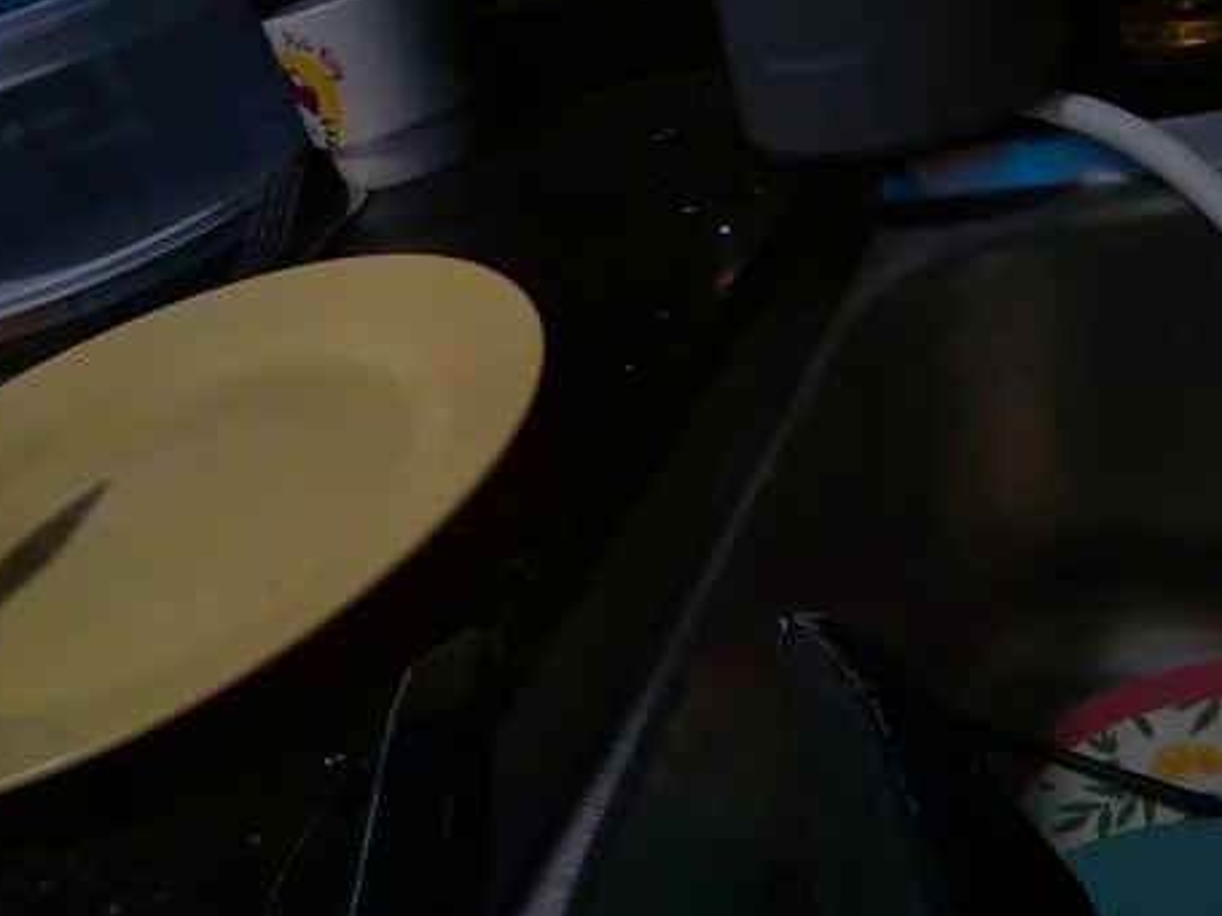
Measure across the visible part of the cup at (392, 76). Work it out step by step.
Real span ≈ 7.1 cm
Opposite edges: (302, 108), (456, 54)
Span in pixels = √((456 - 302)² + (108 - 54)²) = 163 px
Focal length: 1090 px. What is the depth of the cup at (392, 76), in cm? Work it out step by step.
Distance = focal length × real span / span in pixels = 1090 × 7.1 / 163 = 47.5 cm
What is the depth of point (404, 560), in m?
0.220
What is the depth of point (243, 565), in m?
0.237
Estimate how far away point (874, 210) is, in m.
0.378
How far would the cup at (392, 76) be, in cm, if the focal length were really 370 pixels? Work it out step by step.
Distance = focal length × real span / span in pixels = 370 × 7.1 / 163 = 16.1 cm
